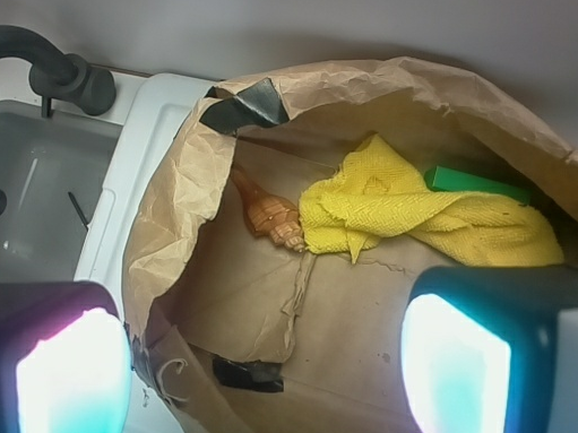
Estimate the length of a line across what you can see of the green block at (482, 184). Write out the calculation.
Actual span ≈ 6.2 cm
Opposite edges: (425, 176), (528, 192)
Span in pixels = √((528 - 425)² + (192 - 176)²) = 104 px
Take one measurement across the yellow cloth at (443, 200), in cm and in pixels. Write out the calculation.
Actual span ≈ 13.7 cm
Opposite edges: (300, 196), (522, 203)
Span in pixels = √((522 - 300)² + (203 - 196)²) = 222 px
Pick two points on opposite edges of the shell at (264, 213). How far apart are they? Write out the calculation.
Actual span ≈ 3.0 cm
Opposite edges: (252, 232), (277, 195)
Span in pixels = √((277 - 252)² + (232 - 195)²) = 45 px
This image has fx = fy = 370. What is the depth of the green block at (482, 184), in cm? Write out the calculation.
Distance from the camera = focal length · actual span / span in pixels = 370 · 6.2 / 104 = 22.1 cm
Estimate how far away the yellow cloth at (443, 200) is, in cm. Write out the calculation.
Distance from the camera = focal length · actual span / span in pixels = 370 · 13.7 / 222 = 22.8 cm
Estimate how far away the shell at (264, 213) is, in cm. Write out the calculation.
Distance from the camera = focal length · actual span / span in pixels = 370 · 3.0 / 45 = 24.7 cm
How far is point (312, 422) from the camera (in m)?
0.237
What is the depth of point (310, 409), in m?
0.240
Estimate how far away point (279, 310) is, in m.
0.252
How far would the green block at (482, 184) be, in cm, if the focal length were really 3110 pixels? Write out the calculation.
Distance from the camera = focal length · actual span / span in pixels = 3110 · 6.2 / 104 = 185.4 cm
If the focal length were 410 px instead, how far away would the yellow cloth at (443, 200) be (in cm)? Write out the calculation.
Distance from the camera = focal length · actual span / span in pixels = 410 · 13.7 / 222 = 25.3 cm
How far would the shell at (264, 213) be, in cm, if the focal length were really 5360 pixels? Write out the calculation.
Distance from the camera = focal length · actual span / span in pixels = 5360 · 3.0 / 45 = 357.3 cm
